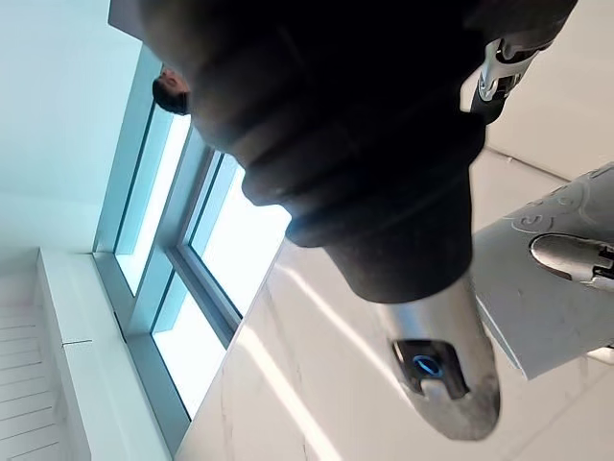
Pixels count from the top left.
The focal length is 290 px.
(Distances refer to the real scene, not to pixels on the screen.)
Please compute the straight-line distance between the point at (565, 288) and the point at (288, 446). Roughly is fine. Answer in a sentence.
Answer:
As the crow flies, the point at (565, 288) to the point at (288, 446) is 90 cm.
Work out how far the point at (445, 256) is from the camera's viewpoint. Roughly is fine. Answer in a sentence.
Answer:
The camera sees the point at (445, 256) at a depth of 5 cm.
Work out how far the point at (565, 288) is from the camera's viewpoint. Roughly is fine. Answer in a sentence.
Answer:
Relative to the camera, the point at (565, 288) sits at a depth of 11 cm.
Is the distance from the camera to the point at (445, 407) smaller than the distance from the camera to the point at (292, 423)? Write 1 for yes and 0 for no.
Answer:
1
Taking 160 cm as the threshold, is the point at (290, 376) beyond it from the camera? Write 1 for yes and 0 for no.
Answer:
0
